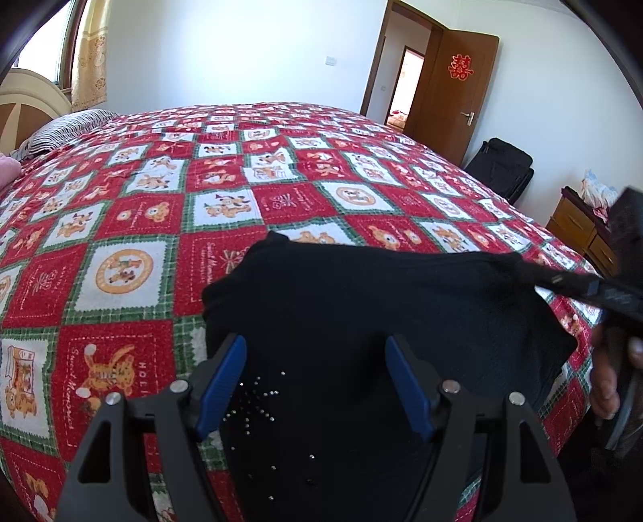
the spot at pixel (245, 244) z-depth ... 21.0 cm
camera range to the spot at pixel (278, 368) ... 11.3 cm
the spot at pixel (487, 123) → the spot at pixel (449, 154) length ... 58.6 cm
depth reading for the spot at pixel (449, 154) ... 208.2 cm
deeper of the spot at pixel (487, 123) and the spot at pixel (164, 441) ... the spot at pixel (487, 123)
depth to the spot at pixel (261, 113) ... 79.8 cm
